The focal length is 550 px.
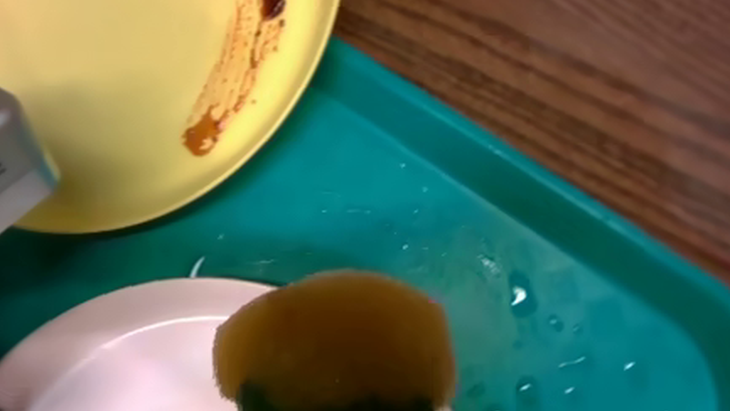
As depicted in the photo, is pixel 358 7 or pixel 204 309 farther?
pixel 358 7

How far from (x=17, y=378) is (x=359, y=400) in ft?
0.50

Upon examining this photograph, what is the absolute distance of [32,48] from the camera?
0.20 m

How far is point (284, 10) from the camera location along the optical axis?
7.59 inches

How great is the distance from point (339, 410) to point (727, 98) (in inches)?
7.95

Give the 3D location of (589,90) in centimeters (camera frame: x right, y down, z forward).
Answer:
(8.2, -4.2, 21.0)

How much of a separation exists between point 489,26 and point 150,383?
0.592 ft

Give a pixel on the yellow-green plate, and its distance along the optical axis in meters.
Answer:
[85,61], 0.202 meters

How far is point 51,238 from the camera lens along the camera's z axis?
0.20 meters

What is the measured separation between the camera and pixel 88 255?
0.20 meters

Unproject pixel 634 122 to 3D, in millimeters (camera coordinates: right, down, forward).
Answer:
(97, -30, 208)

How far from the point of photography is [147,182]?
0.19m

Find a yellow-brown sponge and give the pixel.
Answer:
[334,339]

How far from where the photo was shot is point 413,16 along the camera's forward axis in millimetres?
215

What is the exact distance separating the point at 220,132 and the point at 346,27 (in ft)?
0.21

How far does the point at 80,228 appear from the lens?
0.18 metres

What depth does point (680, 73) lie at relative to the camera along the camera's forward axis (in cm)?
21.2
